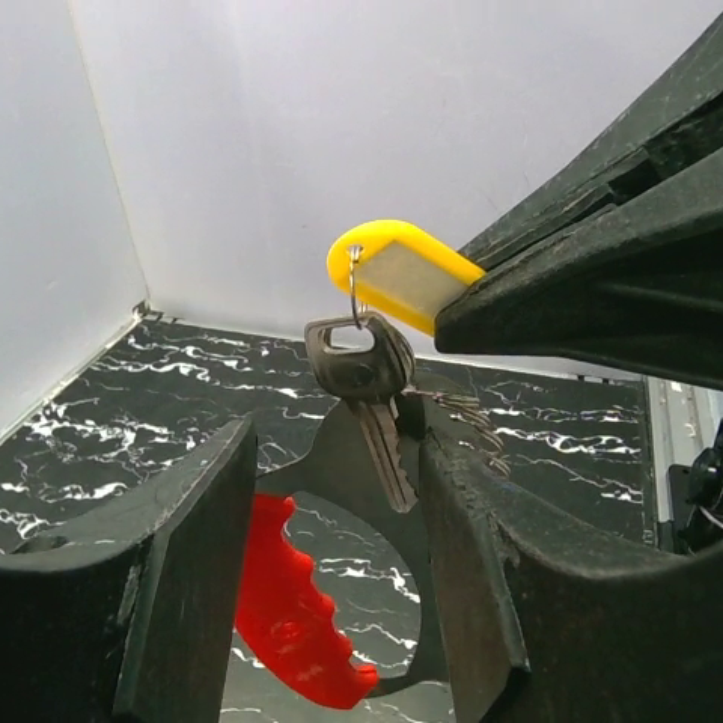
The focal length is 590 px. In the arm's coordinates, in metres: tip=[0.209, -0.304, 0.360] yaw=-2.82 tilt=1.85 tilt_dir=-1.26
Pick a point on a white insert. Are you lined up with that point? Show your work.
White insert: at (401, 276)
Going straight down, the gripper lands at: (334, 440)
Offset right in the picture ≈ 0.017 m
Offset up in the picture ≈ 0.001 m
Picture right, in the arm's axes = (cos(yaw), sin(yaw)) = (cos(-2.82), sin(-2.82)) = (-0.949, -0.316)
Picture up, in the arm's axes = (-sin(yaw), cos(yaw)) = (0.316, -0.949)
Move = offset right × picture right + offset up × picture up = 0.017 × (-0.949, -0.316) + 0.001 × (0.316, -0.949) = (-0.016, -0.006) m
New position = tip + move = (0.209, -0.304) + (-0.016, -0.006) = (0.193, -0.310) m
Distance to move = √((-0.016)² + (-0.006)²) = 0.017 m
Lined up (within 0.02 m)? 0.017 < 0.02, so yes
